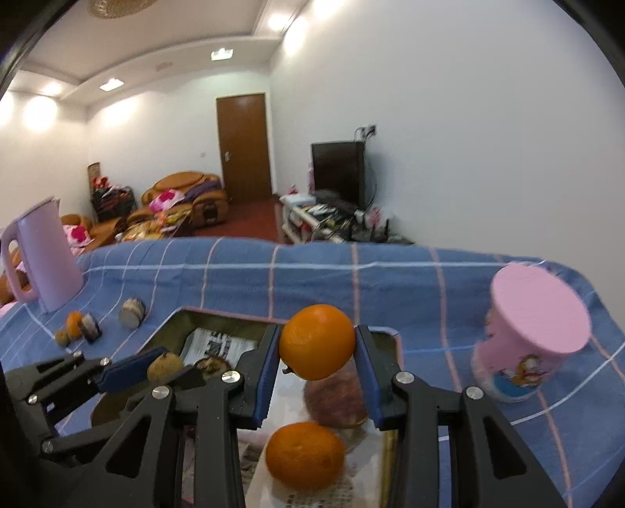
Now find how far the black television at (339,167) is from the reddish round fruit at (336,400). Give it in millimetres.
1650mm
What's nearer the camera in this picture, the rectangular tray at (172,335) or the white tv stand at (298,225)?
the rectangular tray
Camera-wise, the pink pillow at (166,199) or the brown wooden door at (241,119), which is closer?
the pink pillow
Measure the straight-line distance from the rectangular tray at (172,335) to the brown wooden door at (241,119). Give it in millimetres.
4412mm
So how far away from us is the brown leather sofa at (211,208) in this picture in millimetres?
2988mm
